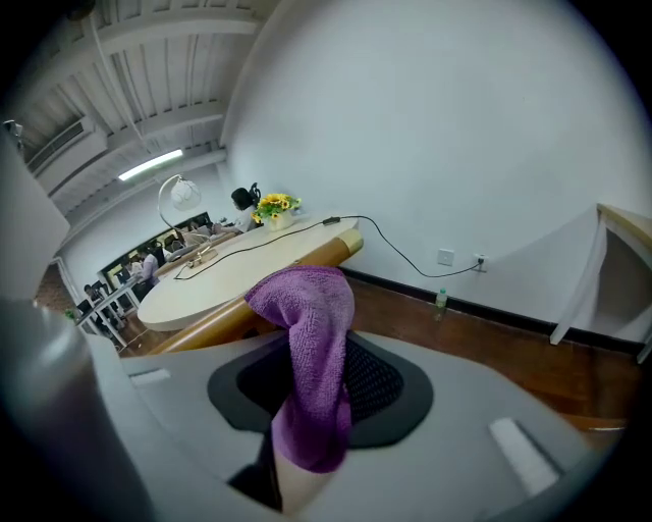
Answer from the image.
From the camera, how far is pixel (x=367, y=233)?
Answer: Pixel (x=367, y=233) is at a depth of 1.061 meters.
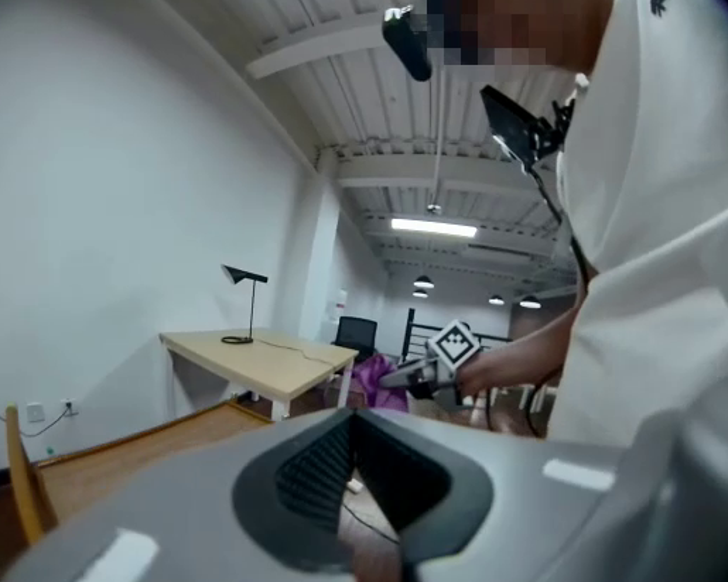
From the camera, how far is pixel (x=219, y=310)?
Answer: Pixel (x=219, y=310) is at a depth of 1.294 meters.
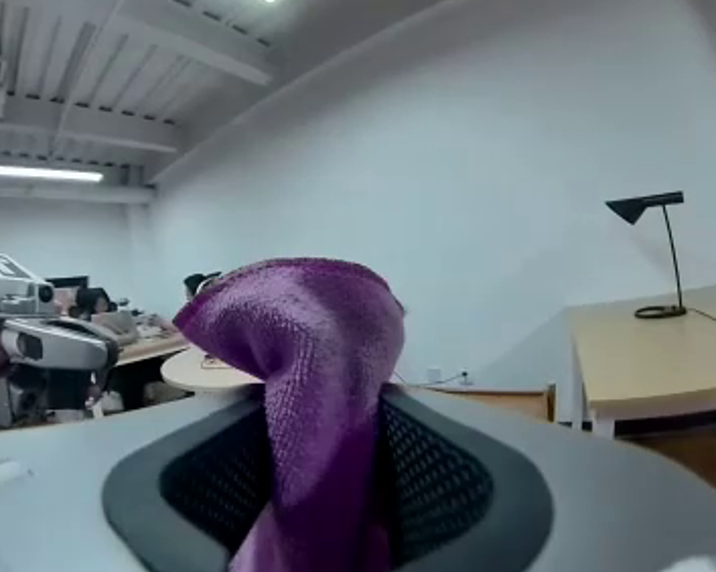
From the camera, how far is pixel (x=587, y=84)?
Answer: Pixel (x=587, y=84) is at a depth of 1.070 meters.
